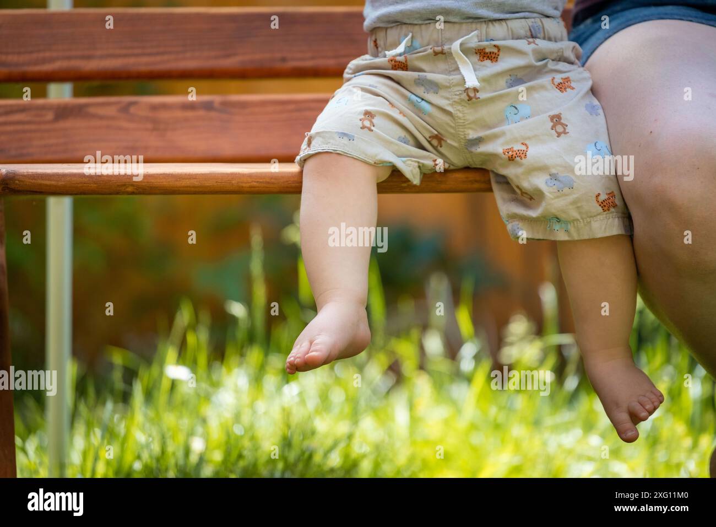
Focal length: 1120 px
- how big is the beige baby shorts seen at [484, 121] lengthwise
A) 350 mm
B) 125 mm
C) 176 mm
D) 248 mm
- D)
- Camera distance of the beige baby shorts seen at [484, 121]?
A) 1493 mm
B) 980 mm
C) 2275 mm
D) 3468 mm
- B)
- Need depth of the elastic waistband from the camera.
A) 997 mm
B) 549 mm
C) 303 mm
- A)
